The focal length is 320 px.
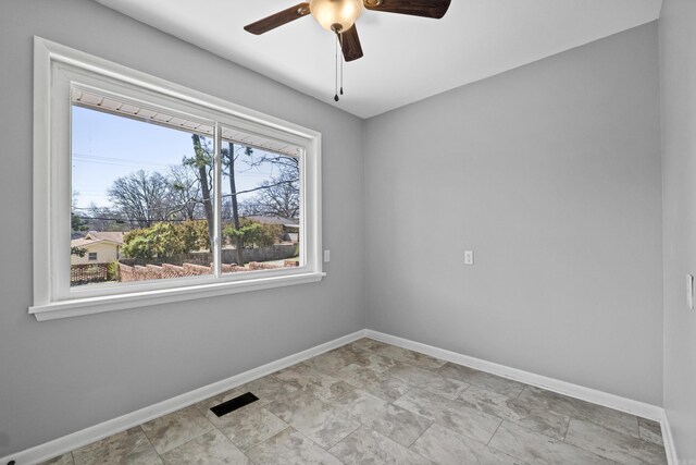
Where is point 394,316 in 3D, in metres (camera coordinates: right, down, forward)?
(0.49, 0.89, 3.38)

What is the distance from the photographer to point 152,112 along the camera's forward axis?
217 cm

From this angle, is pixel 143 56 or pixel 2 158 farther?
pixel 143 56

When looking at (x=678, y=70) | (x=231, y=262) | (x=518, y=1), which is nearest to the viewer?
(x=678, y=70)

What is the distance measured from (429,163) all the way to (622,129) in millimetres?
1419

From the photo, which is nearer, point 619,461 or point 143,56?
point 619,461

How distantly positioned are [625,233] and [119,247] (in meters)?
3.26

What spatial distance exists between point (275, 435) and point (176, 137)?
2.08m

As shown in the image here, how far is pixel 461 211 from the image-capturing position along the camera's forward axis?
2.86 metres

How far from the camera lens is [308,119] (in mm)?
3039

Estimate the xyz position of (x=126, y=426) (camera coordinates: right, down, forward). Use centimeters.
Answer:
(-133, 116, 191)

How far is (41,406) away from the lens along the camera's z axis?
167 centimetres

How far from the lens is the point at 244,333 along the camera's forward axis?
253 centimetres

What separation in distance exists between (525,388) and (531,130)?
196 centimetres

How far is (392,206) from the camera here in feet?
11.1

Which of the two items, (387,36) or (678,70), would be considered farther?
(387,36)

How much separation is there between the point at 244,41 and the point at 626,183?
2733mm

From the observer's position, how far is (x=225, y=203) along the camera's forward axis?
2.52 metres

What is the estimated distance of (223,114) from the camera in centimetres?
247

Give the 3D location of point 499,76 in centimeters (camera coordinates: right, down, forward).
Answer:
(125, -128, 263)

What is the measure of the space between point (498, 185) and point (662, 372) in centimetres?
158

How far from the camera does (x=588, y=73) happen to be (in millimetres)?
2207

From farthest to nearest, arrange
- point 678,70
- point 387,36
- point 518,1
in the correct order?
point 387,36 > point 518,1 > point 678,70
